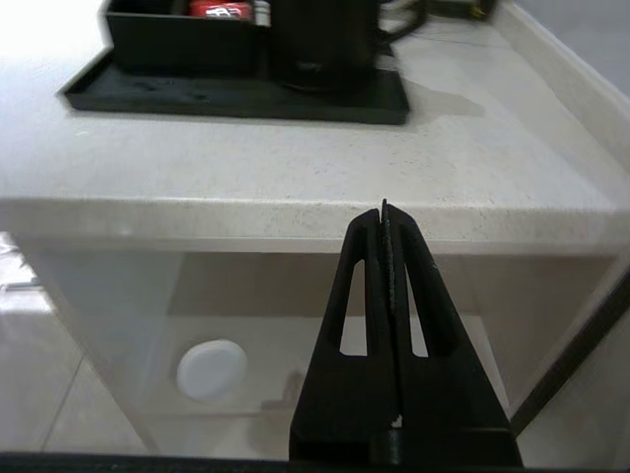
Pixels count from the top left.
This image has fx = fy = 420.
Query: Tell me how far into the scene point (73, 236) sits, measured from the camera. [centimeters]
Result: Maybe 35.3 centimeters.
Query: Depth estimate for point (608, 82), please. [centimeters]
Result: 43.8 centimeters or so.
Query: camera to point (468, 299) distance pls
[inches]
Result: 29.5 inches or so.
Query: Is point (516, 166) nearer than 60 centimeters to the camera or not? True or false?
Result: true
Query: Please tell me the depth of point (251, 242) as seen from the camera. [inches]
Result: Close to 14.1 inches.
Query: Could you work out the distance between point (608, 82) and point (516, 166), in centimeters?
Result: About 17.6 centimeters, straight-line.
